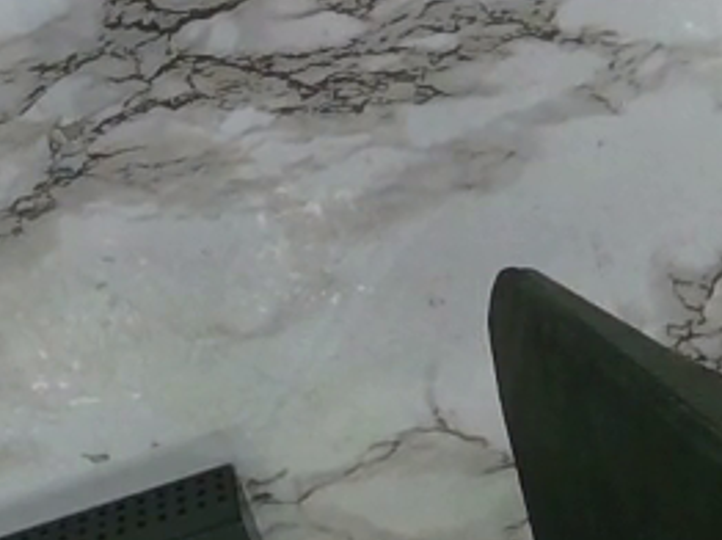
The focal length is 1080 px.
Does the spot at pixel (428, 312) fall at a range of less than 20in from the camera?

yes

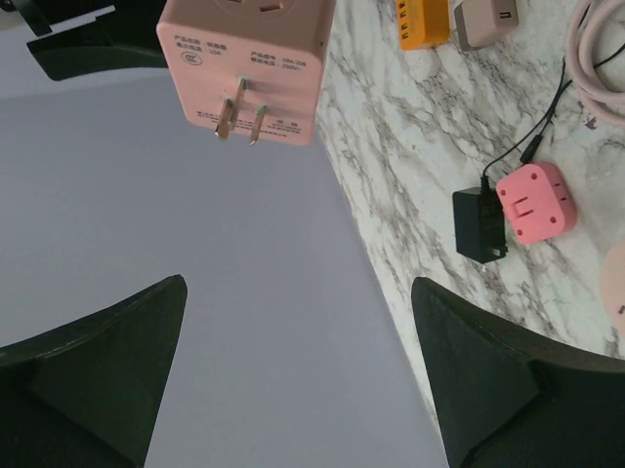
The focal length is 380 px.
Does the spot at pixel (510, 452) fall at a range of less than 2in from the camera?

no

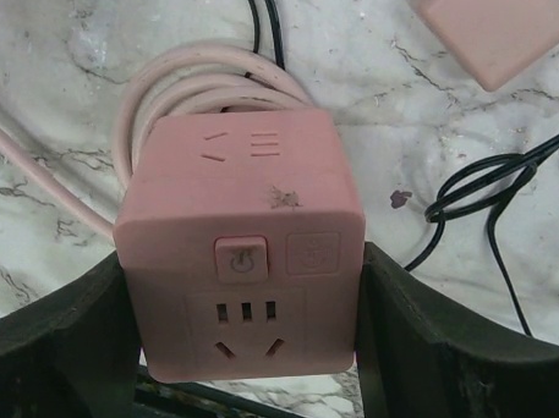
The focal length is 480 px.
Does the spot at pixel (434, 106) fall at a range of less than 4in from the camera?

no

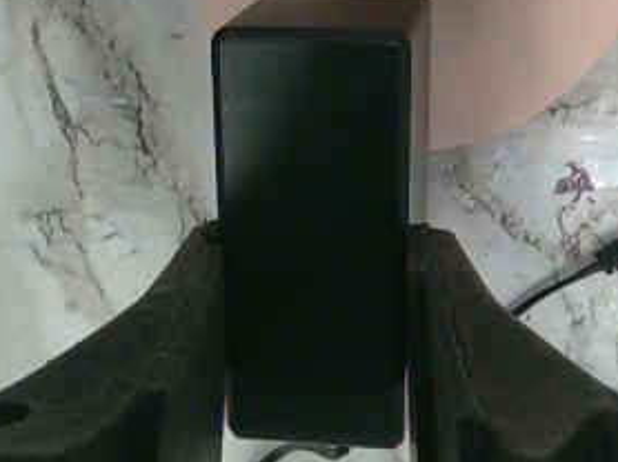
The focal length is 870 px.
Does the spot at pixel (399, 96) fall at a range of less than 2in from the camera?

no

